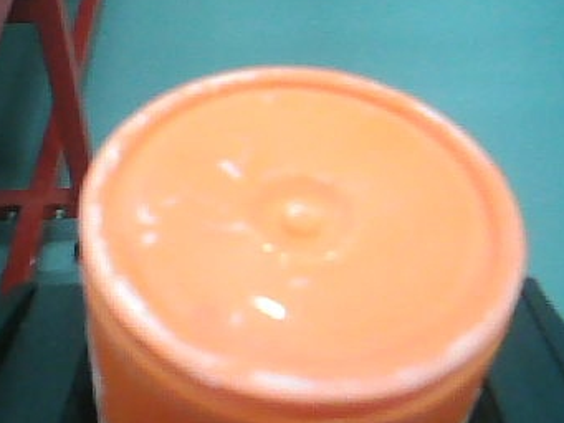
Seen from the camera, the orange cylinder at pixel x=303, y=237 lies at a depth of 0.1 meters.
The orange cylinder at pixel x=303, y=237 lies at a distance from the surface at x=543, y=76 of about 1.9 meters.
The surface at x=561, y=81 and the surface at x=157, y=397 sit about 1.9 meters from each other.
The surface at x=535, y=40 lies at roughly 2.0 meters from the camera.
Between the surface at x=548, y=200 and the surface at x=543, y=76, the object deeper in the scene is the surface at x=543, y=76.
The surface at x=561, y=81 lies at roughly 1.9 meters from the camera.
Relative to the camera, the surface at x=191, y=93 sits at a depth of 0.1 meters.
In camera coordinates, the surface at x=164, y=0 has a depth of 2.1 meters.
